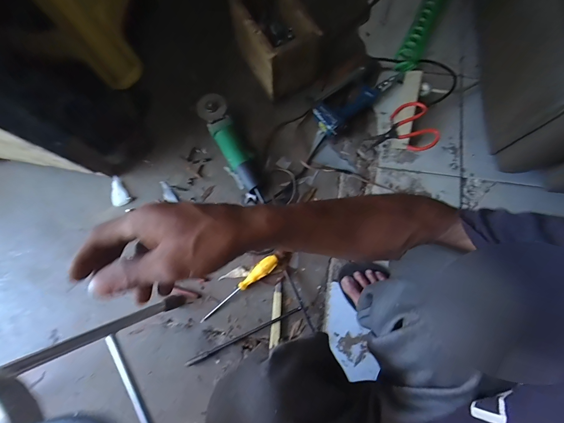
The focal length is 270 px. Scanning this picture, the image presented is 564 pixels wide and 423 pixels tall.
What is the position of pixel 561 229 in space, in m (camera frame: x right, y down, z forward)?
(0.215, 0.014, 0.212)

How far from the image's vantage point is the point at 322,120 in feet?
2.266

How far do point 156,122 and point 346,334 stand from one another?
0.740 m

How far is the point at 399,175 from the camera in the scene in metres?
0.690

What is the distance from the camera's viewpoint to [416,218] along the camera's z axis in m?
0.283

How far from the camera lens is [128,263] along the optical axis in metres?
0.213

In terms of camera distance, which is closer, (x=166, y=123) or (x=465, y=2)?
(x=465, y=2)

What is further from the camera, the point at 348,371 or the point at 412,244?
the point at 348,371

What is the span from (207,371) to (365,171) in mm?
602

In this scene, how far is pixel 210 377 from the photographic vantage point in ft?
1.996

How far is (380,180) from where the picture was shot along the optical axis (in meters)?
0.680

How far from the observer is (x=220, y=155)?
2.386ft

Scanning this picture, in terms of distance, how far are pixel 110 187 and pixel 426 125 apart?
822 mm

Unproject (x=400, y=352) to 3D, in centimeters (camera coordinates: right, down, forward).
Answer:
(10.7, 12.7, 24.9)

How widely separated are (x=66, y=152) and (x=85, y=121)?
108 millimetres

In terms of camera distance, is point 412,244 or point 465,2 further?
point 465,2

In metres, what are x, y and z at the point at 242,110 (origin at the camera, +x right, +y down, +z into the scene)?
(-0.111, -0.282, 0.772)

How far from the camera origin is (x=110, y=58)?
26.85 inches

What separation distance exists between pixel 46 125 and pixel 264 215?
56.1 centimetres

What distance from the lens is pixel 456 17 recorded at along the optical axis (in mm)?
571

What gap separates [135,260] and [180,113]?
0.666 meters

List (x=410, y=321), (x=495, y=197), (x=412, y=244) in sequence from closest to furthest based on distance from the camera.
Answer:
(x=410, y=321), (x=412, y=244), (x=495, y=197)

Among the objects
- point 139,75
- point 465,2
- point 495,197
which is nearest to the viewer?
point 465,2
